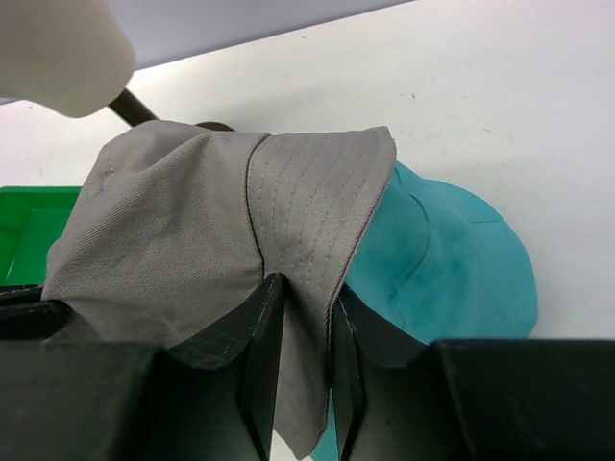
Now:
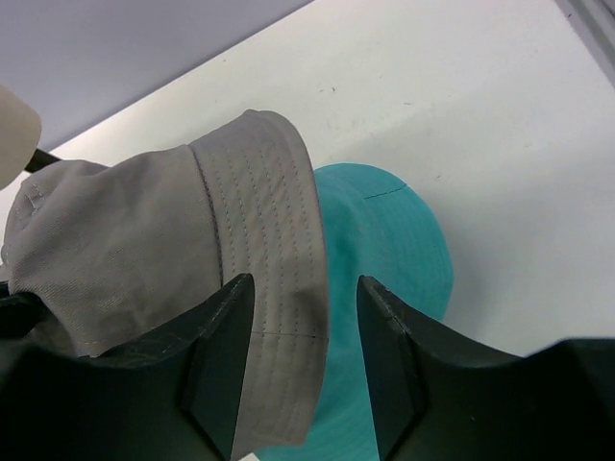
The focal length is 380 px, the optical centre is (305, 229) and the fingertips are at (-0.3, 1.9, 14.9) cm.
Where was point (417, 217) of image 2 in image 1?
[513, 251]
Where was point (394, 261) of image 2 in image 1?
[491, 289]
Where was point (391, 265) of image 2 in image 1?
[489, 292]
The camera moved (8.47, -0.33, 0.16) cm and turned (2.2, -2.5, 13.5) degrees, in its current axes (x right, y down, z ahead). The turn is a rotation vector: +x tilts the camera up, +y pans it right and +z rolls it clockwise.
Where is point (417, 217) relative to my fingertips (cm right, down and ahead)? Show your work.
In image 1: (513, 251)
Lens distortion: small
With the camera's turn undone = (513, 251) rotated by (-2.2, 2.5, -13.5) degrees = (536, 214)
Disparity in x = 536 - 417 = 119 px
Pixels from centre = 536 - 305 = 231 px
Depth = (focal length * move right - pixels from centre * move ahead) / disparity = (380 * 8.47 - 231 * 0.16) / 119 = (3218.6 - 36.96) / 119 = 3181.64 / 119 = 26.7 cm
Right of the camera = (x - centre x) * depth / focal length = (417 - 305) * 26.7 / 380 = 7.9 cm
Down from the camera = (y - centre y) * depth / focal length = (217 - 229) * 26.7 / 380 = -0.8 cm
Offset = (right, down, depth) - fingertips = (7.9, -0.8, 26.7) - (-0.3, 1.9, 14.9) = (8.2, -2.7, 11.8) cm
If I closed now, would that point be between the fingertips? no
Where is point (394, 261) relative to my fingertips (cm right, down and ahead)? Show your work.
In image 1: (491, 289)
Lens distortion: small
With the camera's turn undone = (491, 289) rotated by (-2.2, 2.5, -13.5) degrees = (524, 257)
Disparity in x = 524 - 394 = 130 px
Pixels from centre = 524 - 305 = 219 px
Depth = (focal length * move right - pixels from centre * move ahead) / disparity = (380 * 8.47 - 219 * 0.16) / 130 = (3218.6 - 35.04) / 130 = 3183.56 / 130 = 24.5 cm
Right of the camera = (x - centre x) * depth / focal length = (394 - 305) * 24.5 / 380 = 5.7 cm
Down from the camera = (y - centre y) * depth / focal length = (261 - 229) * 24.5 / 380 = 2.1 cm
Offset = (right, down, depth) - fingertips = (5.7, 2.1, 24.5) - (-0.3, 1.9, 14.9) = (6.0, 0.2, 9.6) cm
If I closed now, would that point be between the fingertips? no
